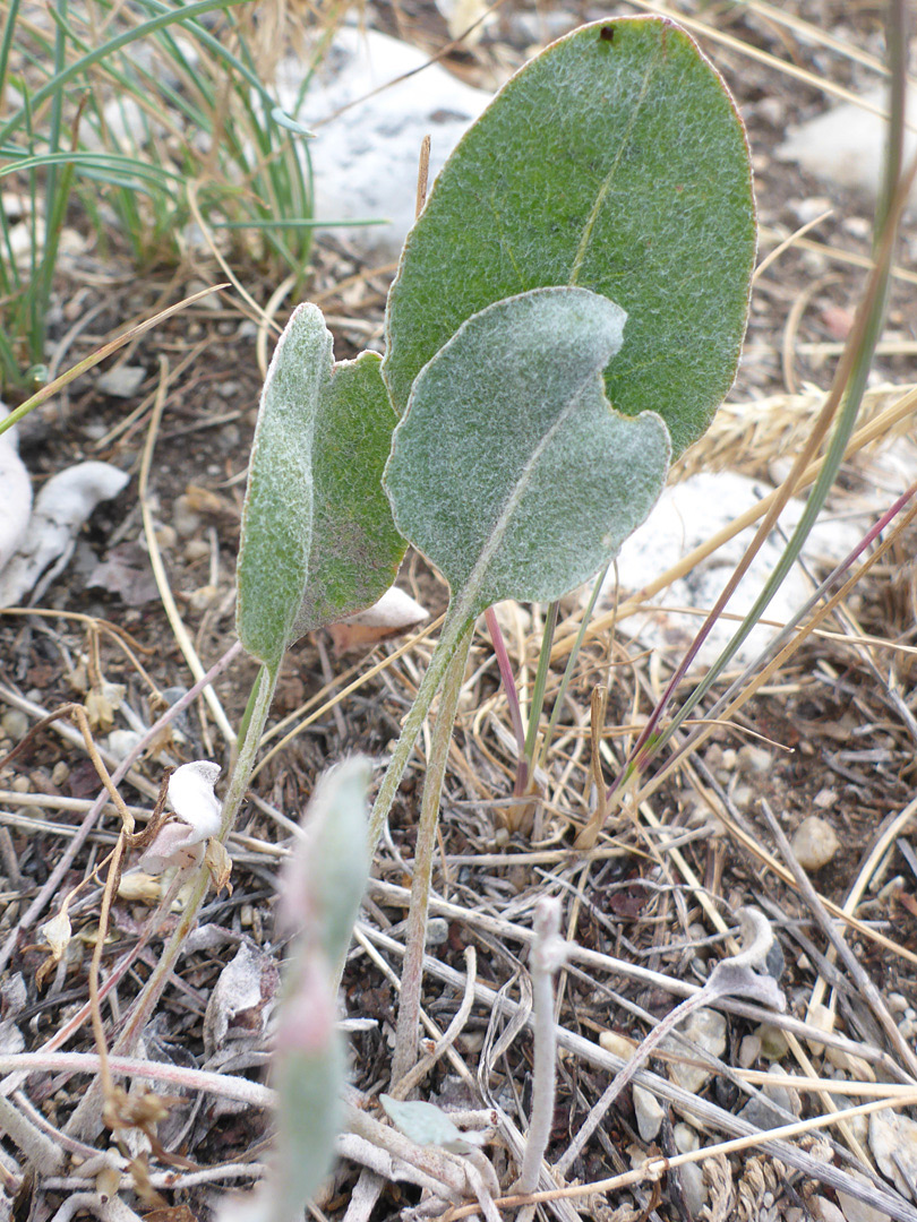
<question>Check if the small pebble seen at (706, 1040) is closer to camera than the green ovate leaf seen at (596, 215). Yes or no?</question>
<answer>No.</answer>
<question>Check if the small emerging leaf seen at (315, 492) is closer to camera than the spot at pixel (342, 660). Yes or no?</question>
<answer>Yes.</answer>
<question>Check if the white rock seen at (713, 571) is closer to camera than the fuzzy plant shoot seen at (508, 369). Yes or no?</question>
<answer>No.</answer>
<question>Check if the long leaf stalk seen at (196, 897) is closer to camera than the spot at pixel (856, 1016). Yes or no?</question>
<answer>Yes.</answer>
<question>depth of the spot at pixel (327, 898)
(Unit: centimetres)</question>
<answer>9.0 centimetres.</answer>
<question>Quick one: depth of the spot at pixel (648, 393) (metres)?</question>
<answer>0.152 metres.</answer>
